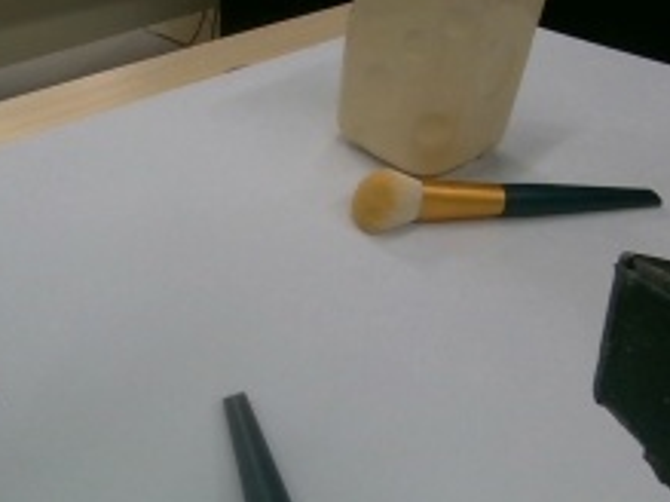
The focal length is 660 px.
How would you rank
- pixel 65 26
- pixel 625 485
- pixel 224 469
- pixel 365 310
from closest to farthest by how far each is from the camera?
1. pixel 224 469
2. pixel 625 485
3. pixel 365 310
4. pixel 65 26

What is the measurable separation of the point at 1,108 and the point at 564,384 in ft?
1.325

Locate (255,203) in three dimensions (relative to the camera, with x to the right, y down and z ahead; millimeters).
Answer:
(-43, -25, 349)

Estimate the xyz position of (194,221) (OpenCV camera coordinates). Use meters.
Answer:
(-0.072, -0.015, 0.329)

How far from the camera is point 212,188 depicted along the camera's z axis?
14.06 inches

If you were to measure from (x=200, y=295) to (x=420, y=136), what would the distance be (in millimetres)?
155

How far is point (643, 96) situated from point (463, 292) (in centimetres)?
29.5

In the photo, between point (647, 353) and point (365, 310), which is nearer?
point (647, 353)

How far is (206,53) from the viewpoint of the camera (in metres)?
0.563

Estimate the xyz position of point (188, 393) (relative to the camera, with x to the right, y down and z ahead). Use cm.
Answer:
(-5.5, 5.3, 24.3)

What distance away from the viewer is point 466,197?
351mm

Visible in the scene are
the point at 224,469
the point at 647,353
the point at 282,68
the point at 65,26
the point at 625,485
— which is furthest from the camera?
the point at 65,26

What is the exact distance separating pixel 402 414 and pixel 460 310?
6.8cm

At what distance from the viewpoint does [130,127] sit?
0.402m

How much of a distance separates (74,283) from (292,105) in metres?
0.219

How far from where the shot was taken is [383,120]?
0.375 metres

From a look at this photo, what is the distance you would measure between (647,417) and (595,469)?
173 mm

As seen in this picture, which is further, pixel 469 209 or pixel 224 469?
pixel 469 209

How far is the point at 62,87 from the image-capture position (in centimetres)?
48.7

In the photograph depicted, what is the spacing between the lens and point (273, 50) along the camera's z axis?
0.584 metres

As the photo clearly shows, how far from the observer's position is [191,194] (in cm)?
34.9

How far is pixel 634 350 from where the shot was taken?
9.0cm

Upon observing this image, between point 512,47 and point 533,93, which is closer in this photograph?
point 512,47
